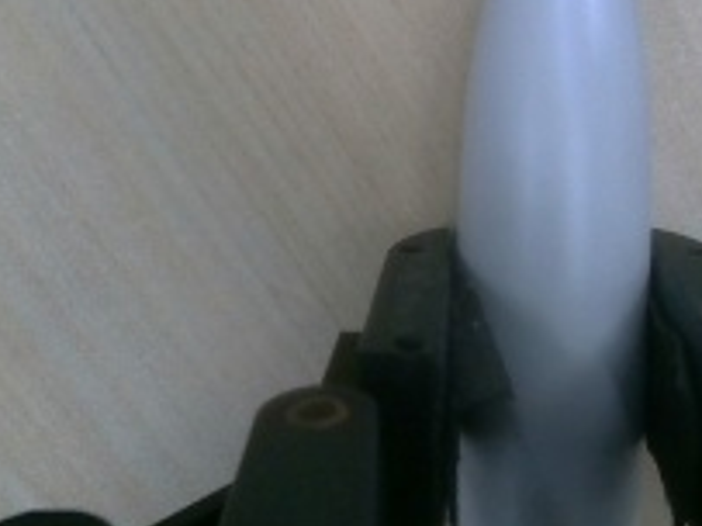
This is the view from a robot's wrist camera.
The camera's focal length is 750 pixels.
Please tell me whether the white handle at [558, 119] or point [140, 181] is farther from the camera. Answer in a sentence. In this photo, of the white handle at [558, 119] and point [140, 181], the more distant one is point [140, 181].
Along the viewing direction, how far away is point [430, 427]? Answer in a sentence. Point [430, 427] appears at a camera distance of 2.8 inches.
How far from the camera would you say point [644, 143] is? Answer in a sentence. In this image, the depth of point [644, 143] is roughly 3.2 inches.
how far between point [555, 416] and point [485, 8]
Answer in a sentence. Point [555, 416] and point [485, 8] are 1.9 inches apart.
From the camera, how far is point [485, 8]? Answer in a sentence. From the lens, point [485, 8] is about 3.3 inches away.
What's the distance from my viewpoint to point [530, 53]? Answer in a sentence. The distance from the camera to point [530, 53] comes out to 3.1 inches.
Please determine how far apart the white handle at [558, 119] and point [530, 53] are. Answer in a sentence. The Euclidean distance from the white handle at [558, 119] to point [530, 53] measures 0.3 inches.
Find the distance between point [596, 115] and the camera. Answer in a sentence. Point [596, 115] lies at roughly 3.1 inches from the camera.
